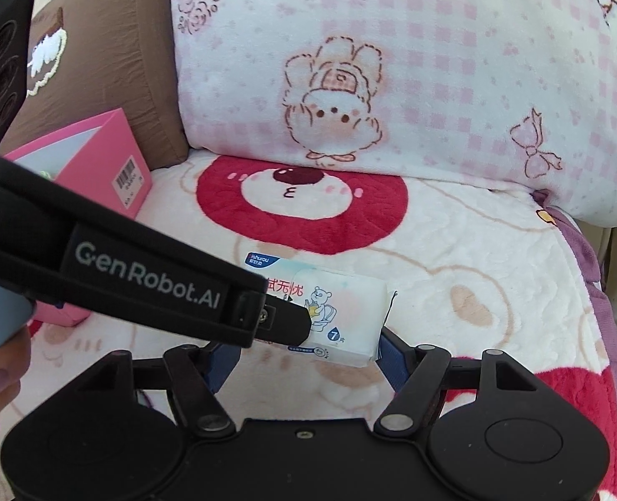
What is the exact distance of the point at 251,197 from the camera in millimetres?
303

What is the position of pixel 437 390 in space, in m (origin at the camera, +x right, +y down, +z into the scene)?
(0.034, 0.036, 0.070)

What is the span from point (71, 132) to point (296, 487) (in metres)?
0.42

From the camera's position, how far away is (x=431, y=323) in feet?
0.65

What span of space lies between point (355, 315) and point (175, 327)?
0.299 ft

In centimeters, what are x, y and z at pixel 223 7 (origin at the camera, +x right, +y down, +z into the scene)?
(-8.4, -24.5, 23.2)

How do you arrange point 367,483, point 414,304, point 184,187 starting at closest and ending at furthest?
1. point 367,483
2. point 414,304
3. point 184,187

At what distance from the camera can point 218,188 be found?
12.59 inches

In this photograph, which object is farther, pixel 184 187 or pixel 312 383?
pixel 184 187

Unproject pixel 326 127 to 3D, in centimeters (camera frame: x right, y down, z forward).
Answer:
(1.8, -12.5, 29.7)

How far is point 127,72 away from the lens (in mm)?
280

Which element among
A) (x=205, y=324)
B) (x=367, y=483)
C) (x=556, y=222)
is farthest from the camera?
(x=556, y=222)

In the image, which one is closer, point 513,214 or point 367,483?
point 367,483

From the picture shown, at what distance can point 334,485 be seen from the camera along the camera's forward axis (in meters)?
0.04

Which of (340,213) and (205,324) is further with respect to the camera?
(340,213)

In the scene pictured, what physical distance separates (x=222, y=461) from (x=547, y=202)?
14.67 inches

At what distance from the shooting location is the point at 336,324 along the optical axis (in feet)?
0.44

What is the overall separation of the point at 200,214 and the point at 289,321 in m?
0.22

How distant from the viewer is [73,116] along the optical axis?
295 millimetres

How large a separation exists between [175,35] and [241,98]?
0.415ft

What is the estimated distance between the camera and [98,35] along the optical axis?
244 mm

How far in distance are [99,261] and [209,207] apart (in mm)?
265

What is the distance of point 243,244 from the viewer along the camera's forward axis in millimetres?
263
